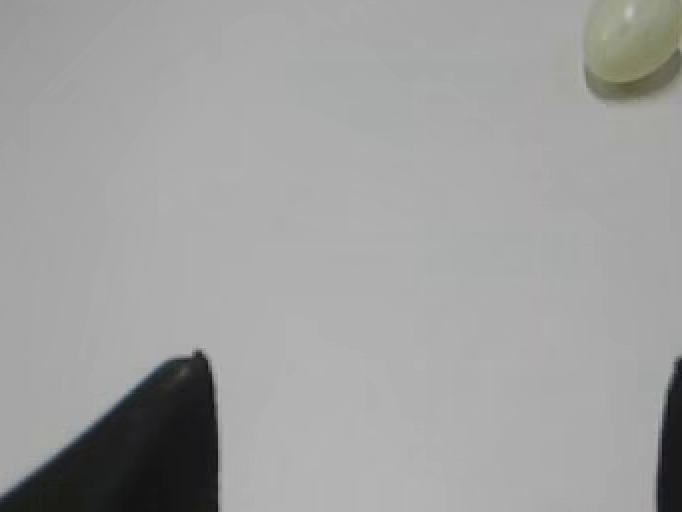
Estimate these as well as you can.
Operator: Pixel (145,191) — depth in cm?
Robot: About 45.8 cm.
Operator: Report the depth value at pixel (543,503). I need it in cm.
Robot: About 34.6 cm.
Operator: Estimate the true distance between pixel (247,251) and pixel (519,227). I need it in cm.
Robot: About 11.8 cm.
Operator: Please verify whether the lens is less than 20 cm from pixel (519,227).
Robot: No.
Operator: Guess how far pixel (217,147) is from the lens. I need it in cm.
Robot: About 47.1 cm.
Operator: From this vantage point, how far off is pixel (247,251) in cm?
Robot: About 42.9 cm.
